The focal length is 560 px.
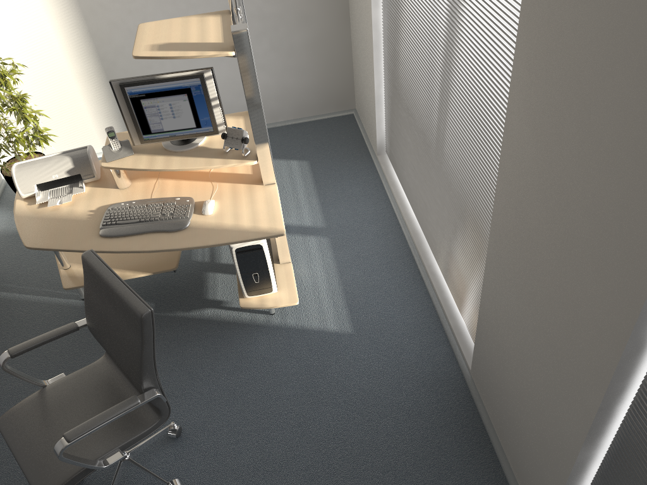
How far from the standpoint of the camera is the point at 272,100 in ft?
15.5

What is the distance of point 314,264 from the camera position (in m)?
3.55

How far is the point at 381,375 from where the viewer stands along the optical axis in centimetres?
290

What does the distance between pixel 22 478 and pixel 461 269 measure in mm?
2369

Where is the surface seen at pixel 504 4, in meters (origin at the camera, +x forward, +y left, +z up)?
(1.85, -0.60, 0.79)

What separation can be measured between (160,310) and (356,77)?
2.46 meters

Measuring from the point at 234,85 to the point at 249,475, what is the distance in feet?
10.2

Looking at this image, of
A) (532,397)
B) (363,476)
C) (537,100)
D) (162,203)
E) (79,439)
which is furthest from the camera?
(162,203)

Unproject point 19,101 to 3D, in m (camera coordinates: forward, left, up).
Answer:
(3.89, 2.11, 0.98)

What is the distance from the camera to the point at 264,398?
287 centimetres

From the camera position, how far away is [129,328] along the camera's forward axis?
207 centimetres

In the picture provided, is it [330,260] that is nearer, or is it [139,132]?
[139,132]

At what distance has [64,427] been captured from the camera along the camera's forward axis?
2.23 m

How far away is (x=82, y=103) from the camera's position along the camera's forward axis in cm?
446

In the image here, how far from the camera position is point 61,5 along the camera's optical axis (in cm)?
397

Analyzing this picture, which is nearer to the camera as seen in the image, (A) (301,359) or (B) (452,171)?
(B) (452,171)

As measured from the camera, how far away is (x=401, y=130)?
361 cm

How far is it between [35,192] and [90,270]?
118cm

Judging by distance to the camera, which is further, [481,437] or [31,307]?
[31,307]

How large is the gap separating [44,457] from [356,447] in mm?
1320

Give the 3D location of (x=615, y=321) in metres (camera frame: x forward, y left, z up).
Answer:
(1.42, -0.74, -0.20)

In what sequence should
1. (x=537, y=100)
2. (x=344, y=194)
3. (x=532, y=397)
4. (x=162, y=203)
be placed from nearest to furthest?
(x=537, y=100), (x=532, y=397), (x=162, y=203), (x=344, y=194)

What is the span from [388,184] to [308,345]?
1489mm
